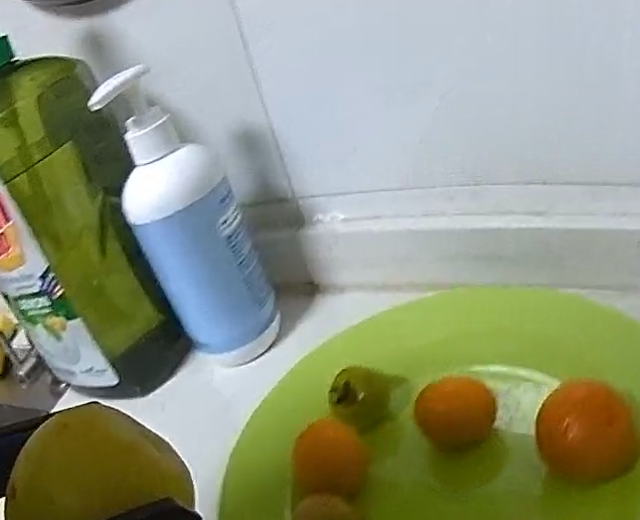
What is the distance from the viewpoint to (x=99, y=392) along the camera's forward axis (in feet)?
1.314

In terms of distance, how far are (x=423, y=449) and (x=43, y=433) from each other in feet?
0.598

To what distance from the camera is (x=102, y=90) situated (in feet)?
0.965

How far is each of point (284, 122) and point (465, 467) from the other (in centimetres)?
23.1

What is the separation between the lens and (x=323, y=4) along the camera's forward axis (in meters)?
0.319

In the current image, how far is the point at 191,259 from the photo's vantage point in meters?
0.335

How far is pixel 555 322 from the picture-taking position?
28.9 centimetres

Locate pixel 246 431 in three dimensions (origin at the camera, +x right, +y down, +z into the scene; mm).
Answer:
(-38, 81, 294)

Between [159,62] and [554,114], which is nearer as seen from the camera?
[554,114]

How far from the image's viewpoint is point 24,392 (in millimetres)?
502

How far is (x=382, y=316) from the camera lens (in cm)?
33.2

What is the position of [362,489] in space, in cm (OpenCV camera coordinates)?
(1.6, 10.0, 25.7)

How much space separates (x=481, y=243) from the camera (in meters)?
0.343

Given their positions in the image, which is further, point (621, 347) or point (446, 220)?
point (446, 220)

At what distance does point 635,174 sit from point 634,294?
0.070 m

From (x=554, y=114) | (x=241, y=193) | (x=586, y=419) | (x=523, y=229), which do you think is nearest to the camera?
(x=586, y=419)

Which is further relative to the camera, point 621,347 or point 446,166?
point 446,166

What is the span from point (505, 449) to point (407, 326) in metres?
0.094

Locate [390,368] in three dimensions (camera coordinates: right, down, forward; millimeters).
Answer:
(36, 55, 309)

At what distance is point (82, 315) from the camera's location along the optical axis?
1.161 feet

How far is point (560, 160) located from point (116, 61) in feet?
0.976

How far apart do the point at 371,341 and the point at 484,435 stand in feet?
0.301

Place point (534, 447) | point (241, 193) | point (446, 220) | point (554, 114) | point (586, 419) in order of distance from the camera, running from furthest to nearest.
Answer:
point (241, 193)
point (446, 220)
point (554, 114)
point (534, 447)
point (586, 419)
